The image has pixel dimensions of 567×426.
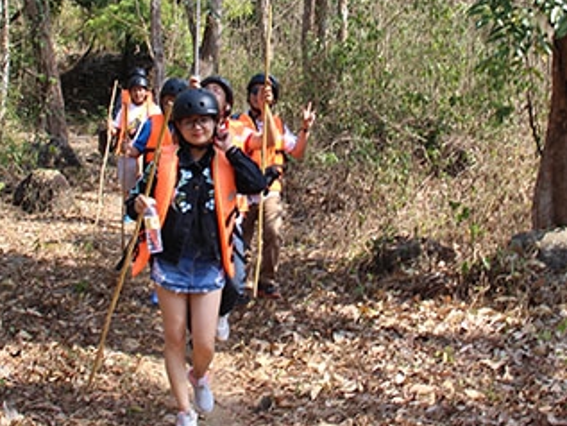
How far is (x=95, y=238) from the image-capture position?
8991 millimetres

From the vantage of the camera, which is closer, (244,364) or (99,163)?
(244,364)

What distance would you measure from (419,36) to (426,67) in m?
0.53

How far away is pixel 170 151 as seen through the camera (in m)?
4.51

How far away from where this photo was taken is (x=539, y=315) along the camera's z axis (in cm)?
601

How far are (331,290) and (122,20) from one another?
17.3 m

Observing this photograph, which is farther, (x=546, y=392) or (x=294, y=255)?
(x=294, y=255)

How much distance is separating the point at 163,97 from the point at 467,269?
2620 mm

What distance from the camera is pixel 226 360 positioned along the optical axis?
585 centimetres

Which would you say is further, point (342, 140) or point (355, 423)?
point (342, 140)

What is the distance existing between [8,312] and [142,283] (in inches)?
51.4

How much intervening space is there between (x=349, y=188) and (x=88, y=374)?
4.62m

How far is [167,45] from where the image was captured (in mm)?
21593

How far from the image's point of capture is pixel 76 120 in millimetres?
23996

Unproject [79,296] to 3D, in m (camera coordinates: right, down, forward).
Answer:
(-1.62, 0.66, 6.90)

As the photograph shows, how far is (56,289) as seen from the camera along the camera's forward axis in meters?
7.08

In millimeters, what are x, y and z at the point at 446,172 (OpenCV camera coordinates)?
(1699, -427, 9078)

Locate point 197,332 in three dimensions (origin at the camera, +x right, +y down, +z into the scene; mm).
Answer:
(-452, 620, 4585)

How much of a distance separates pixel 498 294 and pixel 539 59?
3.92 metres

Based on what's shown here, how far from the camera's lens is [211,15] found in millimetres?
14483

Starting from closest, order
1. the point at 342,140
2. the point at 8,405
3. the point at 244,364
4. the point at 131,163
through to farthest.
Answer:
the point at 8,405
the point at 244,364
the point at 131,163
the point at 342,140

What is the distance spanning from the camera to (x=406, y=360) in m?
5.56

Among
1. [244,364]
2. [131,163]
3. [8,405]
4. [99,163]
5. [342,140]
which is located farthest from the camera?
[99,163]
